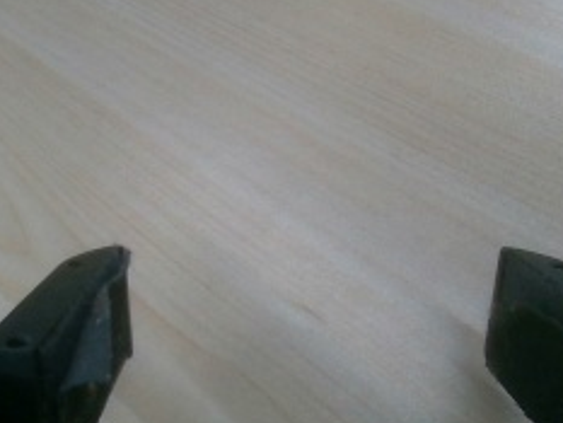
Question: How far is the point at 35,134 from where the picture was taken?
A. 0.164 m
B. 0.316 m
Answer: A. 0.164 m

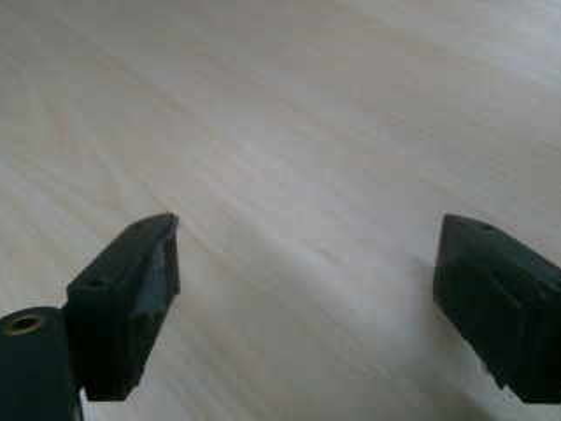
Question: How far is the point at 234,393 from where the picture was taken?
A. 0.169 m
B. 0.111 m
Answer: B. 0.111 m

